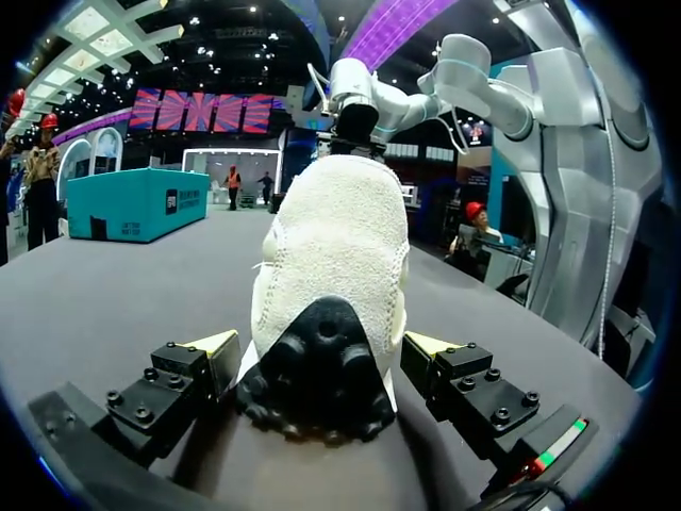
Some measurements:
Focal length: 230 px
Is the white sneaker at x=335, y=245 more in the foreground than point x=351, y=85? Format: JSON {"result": true}
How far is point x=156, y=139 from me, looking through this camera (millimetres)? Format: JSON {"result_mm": 3934}
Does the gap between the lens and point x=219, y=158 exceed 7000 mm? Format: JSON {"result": false}
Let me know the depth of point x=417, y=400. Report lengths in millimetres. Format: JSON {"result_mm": 110}
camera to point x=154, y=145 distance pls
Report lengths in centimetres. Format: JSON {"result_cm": 394}
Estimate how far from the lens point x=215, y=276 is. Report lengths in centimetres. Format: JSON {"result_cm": 25}
